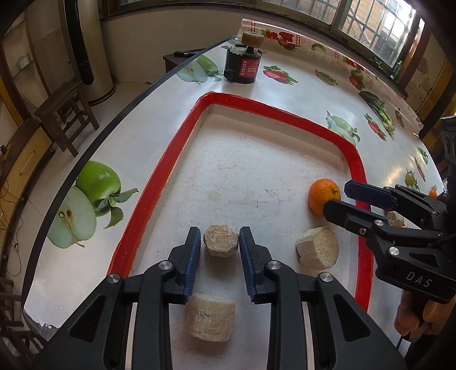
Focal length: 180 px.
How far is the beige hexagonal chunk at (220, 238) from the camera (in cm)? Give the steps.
True size ≈ 2.3 cm
Endpoints: (220, 224), (220, 257)
Apparent size = 257 − 224 = 33 px
Distance from the camera = focal length × true size / apparent size = 180 × 2.3 / 33 = 12.5 cm
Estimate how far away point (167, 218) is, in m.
0.138
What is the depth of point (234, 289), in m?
0.116
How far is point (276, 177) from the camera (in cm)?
16.8
